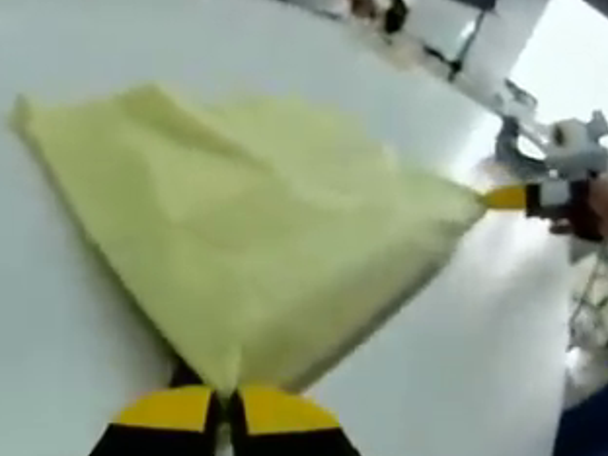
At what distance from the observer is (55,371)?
4.74 inches

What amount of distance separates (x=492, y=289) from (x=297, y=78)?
37.8 cm

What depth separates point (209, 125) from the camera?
271 millimetres

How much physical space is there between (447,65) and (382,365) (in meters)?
2.270

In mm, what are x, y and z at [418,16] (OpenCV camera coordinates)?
(1619, -2720, 4849)

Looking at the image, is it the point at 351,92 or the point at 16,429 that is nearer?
the point at 16,429

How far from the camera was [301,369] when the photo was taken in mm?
172

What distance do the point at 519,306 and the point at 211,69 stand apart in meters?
0.398

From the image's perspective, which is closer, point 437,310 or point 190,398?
point 190,398

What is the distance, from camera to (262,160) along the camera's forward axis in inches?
10.62

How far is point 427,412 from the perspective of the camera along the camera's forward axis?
0.631 ft

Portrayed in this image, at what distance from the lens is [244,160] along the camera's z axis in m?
0.262

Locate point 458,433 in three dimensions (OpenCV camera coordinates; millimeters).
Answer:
(87, 108, 191)

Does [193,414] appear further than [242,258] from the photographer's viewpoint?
No

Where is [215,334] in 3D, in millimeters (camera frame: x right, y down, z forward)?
(-32, 39, 147)

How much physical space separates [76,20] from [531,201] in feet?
1.760

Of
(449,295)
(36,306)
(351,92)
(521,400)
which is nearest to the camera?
(36,306)

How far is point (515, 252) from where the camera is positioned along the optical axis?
1.447 feet

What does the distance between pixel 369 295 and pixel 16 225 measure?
186mm

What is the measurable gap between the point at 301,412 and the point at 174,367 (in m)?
0.070

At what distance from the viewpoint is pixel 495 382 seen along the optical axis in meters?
0.238

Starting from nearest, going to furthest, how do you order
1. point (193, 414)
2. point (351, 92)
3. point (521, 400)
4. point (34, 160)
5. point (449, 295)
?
point (193, 414) < point (34, 160) < point (521, 400) < point (449, 295) < point (351, 92)

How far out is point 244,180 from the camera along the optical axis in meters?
0.245
